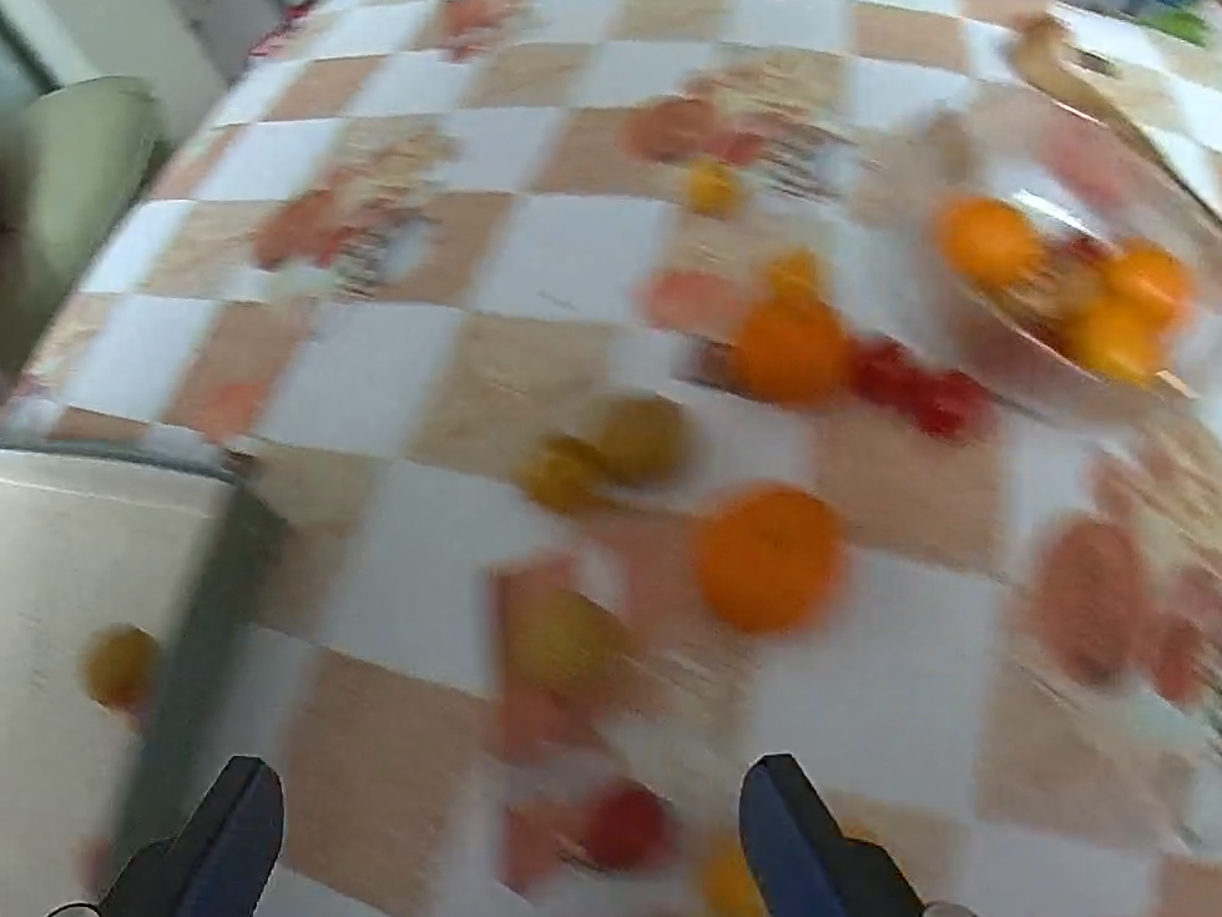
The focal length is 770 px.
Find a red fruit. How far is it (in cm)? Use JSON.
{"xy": [627, 831], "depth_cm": 17.0}
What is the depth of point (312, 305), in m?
0.296
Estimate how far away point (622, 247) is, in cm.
26.4
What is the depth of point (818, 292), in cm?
21.4
